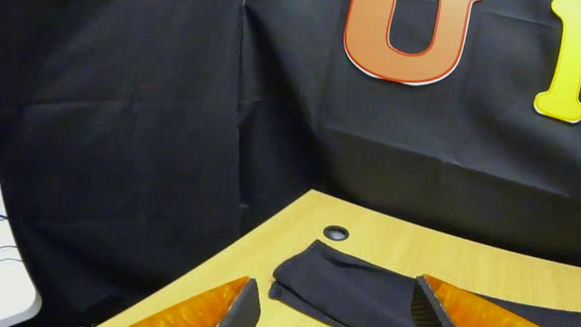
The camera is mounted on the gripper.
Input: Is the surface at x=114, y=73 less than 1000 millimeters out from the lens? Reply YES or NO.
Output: YES.
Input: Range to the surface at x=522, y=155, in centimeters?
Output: Approximately 48.5 centimeters.
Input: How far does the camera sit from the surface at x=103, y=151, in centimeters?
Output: Around 66.9 centimeters.
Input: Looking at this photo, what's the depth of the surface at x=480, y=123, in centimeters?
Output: 52.5 centimeters from the camera.
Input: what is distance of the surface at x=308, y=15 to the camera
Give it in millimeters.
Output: Maybe 665 millimeters.
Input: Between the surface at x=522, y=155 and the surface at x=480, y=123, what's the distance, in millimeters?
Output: 112 millimeters or so.
